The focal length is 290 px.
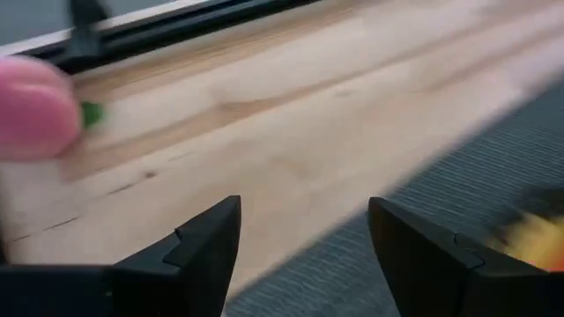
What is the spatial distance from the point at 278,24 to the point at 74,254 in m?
0.269

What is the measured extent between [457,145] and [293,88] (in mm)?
174

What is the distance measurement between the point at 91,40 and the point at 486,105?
38.7 cm

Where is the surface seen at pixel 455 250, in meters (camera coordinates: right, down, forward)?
(0.039, 0.021, 0.065)

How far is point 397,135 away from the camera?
27.8 cm

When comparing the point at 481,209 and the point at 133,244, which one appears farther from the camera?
the point at 481,209

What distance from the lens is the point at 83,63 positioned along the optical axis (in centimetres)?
24.5

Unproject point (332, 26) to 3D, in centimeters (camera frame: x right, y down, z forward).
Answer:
(5.0, -13.8, 29.2)

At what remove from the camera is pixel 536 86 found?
314 mm

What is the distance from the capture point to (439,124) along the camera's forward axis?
11.28 inches

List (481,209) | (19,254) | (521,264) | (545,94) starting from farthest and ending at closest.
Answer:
(545,94) > (481,209) > (19,254) > (521,264)

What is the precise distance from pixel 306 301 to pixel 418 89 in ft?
0.759

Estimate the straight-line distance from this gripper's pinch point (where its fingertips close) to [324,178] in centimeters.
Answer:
15.1

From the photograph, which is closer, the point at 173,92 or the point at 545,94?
the point at 173,92

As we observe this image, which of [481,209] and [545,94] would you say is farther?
[545,94]

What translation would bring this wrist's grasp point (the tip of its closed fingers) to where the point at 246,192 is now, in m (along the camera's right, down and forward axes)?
(-0.042, 0.008, 0.136)

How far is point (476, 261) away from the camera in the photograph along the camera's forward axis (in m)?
0.060

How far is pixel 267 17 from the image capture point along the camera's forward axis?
0.283 m

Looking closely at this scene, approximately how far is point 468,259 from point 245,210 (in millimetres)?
197

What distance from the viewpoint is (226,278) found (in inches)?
3.48

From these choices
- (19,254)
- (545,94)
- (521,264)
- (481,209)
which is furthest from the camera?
(545,94)

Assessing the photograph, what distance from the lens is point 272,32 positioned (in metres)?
0.281

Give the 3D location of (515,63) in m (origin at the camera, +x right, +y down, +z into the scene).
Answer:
(0.260, -0.109, 0.317)

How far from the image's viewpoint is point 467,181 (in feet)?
0.907

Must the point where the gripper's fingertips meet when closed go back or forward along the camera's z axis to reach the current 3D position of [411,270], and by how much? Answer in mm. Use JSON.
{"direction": "back", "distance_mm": 33}

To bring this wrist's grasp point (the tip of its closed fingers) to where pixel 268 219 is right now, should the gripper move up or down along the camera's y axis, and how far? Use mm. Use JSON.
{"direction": "down", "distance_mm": 31}

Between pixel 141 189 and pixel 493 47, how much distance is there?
392mm
